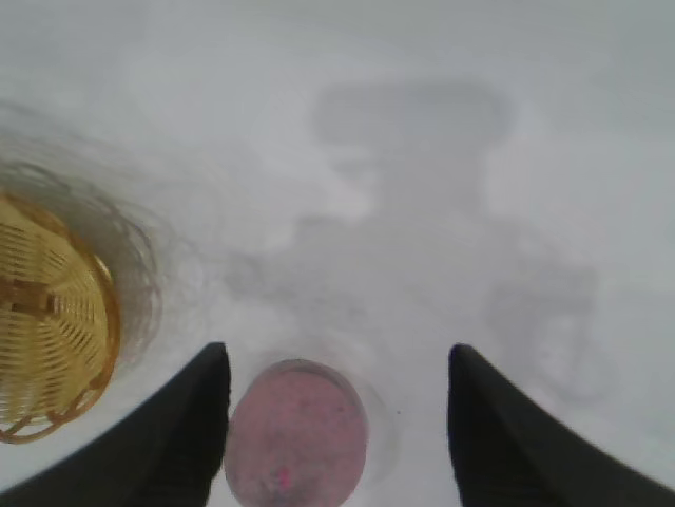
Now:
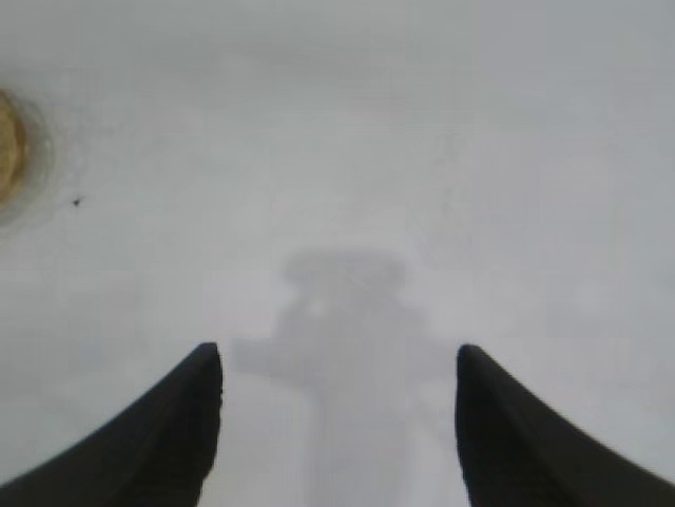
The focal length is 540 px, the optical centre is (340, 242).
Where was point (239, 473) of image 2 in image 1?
out of view
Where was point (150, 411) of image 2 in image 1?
on the gripper
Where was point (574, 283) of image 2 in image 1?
out of view
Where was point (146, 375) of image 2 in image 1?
out of view
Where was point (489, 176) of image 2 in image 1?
out of view
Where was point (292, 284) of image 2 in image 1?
out of view
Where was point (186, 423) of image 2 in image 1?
on the gripper
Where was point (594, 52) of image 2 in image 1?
out of view
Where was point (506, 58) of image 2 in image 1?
out of view
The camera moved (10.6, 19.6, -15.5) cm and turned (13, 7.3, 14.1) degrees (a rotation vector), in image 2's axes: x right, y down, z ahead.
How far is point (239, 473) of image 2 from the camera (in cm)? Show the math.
In image 1: out of view, so can't triangulate
Estimated depth ~ 38.8 cm
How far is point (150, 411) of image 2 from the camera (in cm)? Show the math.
In image 1: it moves with the camera, so can't triangulate
Estimated depth ~ 9.0 cm
